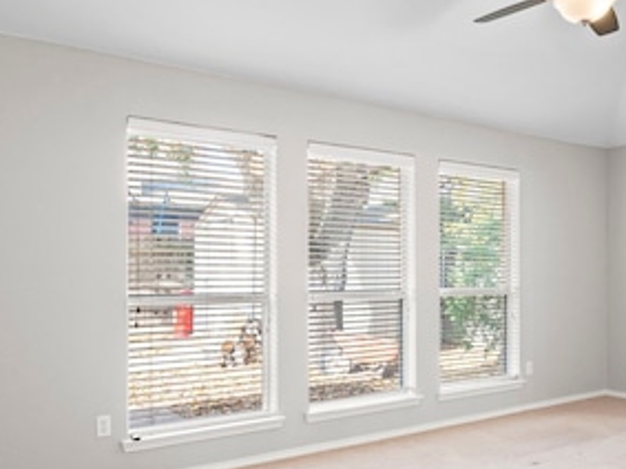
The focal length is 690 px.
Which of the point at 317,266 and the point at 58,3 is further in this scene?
the point at 317,266

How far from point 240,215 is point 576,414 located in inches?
131

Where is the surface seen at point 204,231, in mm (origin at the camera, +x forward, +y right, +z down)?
(4616, -664, -14)

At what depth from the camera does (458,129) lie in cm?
568

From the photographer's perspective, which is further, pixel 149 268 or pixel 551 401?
pixel 551 401

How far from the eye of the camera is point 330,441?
4.94 metres

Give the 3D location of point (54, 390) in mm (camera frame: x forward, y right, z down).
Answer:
(4082, -1399, 873)

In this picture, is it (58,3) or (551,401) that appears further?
(551,401)

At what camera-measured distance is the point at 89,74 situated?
427 centimetres

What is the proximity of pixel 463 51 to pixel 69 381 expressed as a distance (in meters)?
3.32

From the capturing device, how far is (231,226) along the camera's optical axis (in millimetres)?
4707

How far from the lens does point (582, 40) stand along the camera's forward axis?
5.11 m

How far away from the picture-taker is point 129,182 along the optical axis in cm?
439

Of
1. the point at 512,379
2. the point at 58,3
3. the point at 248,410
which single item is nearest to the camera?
the point at 58,3

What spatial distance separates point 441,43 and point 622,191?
2854mm

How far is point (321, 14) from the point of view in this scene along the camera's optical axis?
14.2 feet

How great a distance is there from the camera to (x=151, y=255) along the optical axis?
4431mm

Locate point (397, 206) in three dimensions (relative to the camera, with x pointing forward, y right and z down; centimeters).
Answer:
(544, 68, -22)

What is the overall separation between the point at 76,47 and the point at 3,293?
142 cm

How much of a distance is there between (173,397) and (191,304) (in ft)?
1.93

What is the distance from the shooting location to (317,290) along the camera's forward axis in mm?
5035

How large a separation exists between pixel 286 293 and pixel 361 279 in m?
0.68

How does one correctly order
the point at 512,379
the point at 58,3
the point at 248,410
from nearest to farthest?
the point at 58,3 → the point at 248,410 → the point at 512,379
